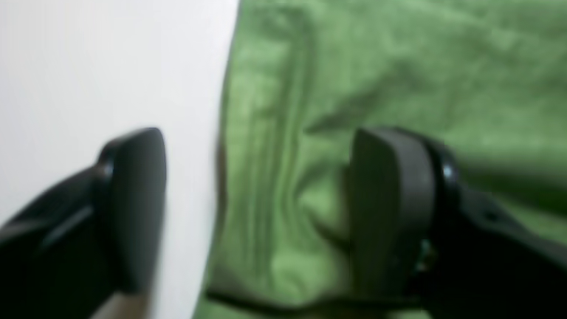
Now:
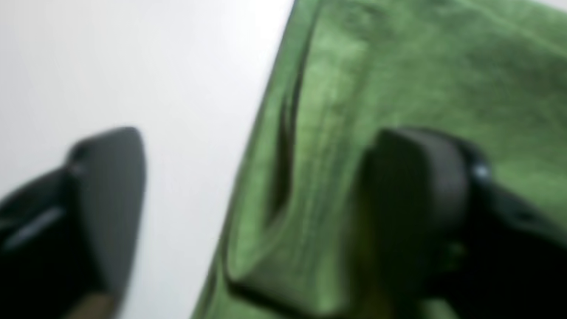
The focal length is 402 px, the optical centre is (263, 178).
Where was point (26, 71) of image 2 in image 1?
[65, 136]
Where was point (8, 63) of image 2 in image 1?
[50, 131]
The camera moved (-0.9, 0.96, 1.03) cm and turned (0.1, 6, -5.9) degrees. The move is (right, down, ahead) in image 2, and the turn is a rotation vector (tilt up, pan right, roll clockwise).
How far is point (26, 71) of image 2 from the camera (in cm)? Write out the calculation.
Match in image 1: (65, 136)
Lens distortion: small
Without the rotation = (65, 136) rotated by (-0.1, -6, 5.9) degrees = (16, 111)
Parallax in y = 111 - 71 = 40 px
Pixels from centre = 111 - 178 = -67 px
Depth = (focal length * move down - pixels from centre * move ahead) / parallax = (402 * 0.96 - (-67) * 1.03) / 40 = (385.92 - (-69.01)) / 40 = 454.93 / 40 = 11.4 cm
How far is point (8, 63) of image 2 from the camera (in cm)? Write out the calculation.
Match in image 1: (50, 131)
Lens distortion: small
Without the rotation = (50, 131) rotated by (-0.1, -6, 5.9) degrees = (-1, 103)
Parallax in y = 103 - 63 = 40 px
Pixels from centre = 103 - 178 = -75 px
Depth = (focal length * move down - pixels from centre * move ahead) / parallax = (402 * 0.96 - (-75) * 1.03) / 40 = (385.92 - (-77.25)) / 40 = 463.17 / 40 = 11.6 cm
